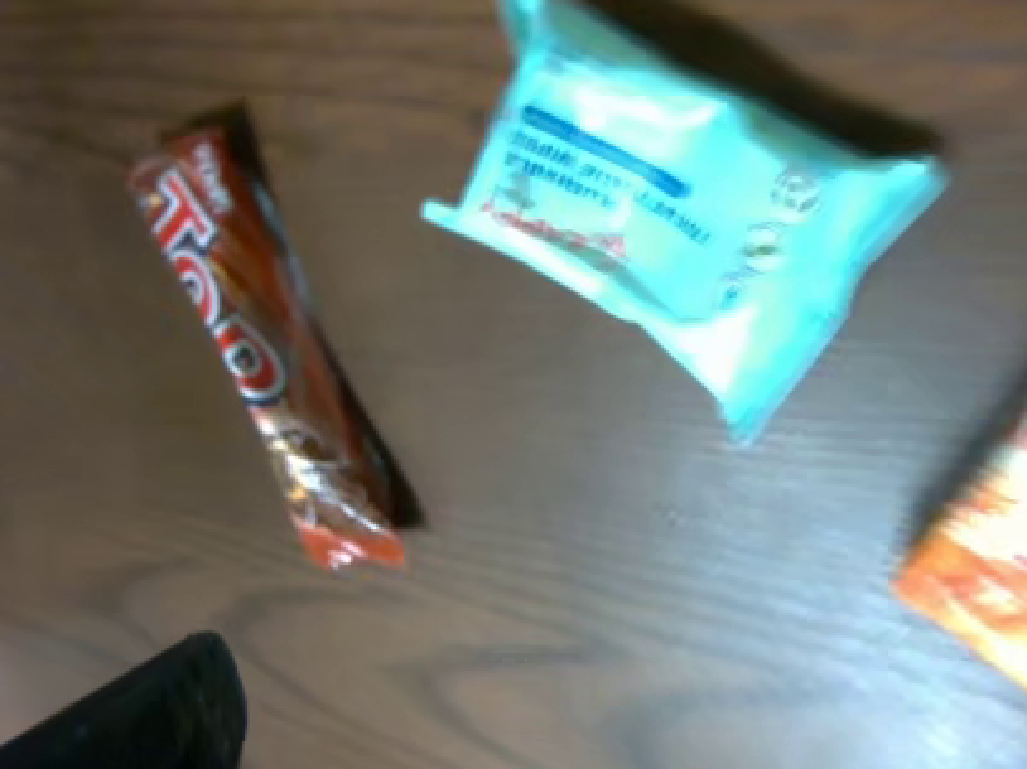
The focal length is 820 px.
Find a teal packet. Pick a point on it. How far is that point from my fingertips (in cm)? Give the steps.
Where the fingertips would meet: pixel (637, 685), depth ≈ 9.5 cm
Teal packet: pixel (654, 190), depth ≈ 21.8 cm
Ahead = object depth - fingertip depth = 21.8 - 9.5 = 12.3 cm
Right of the fingertips ≈ 0.4 cm
Down from the fingertips ≈ -8.7 cm
Total distance = √(ahead² + right² + down²) = √(12.3² + 0.4² + (-8.7)²) = 15.1 cm
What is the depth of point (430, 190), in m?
0.282
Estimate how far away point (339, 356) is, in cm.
31.9
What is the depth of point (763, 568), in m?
0.271
